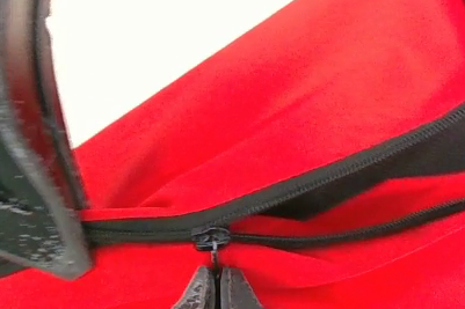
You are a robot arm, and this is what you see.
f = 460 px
Tell me how much farther the gripper must advance to line up with the slider at (x=212, y=237).
About 8 mm.

Tell me the sideways offset of the slider at (x=212, y=237) relative to the end effector.
Left 3 mm.

